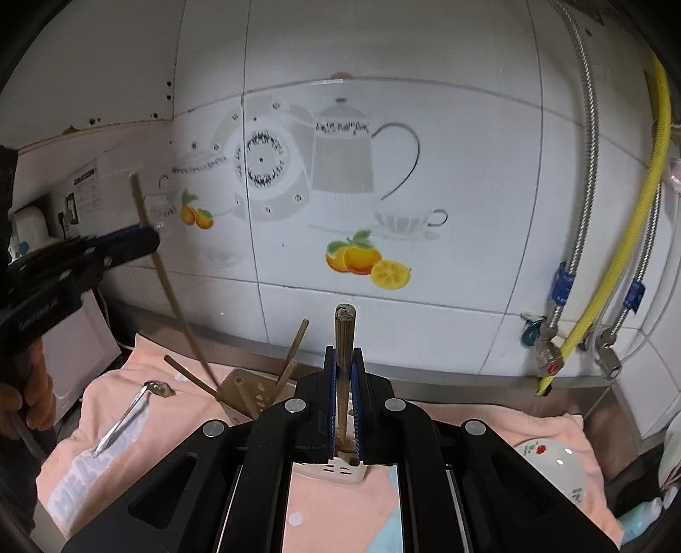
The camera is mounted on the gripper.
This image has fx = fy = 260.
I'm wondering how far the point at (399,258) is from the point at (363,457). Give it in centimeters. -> Roughly 24.2 cm.
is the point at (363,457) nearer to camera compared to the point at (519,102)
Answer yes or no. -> Yes.
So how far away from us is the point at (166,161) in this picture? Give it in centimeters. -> Roughly 28.6 cm.
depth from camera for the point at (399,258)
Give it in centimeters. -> Roughly 28.5 cm.
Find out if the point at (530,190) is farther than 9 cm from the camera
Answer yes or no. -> Yes.
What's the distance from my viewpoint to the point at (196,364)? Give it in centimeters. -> Roughly 43.9 cm.
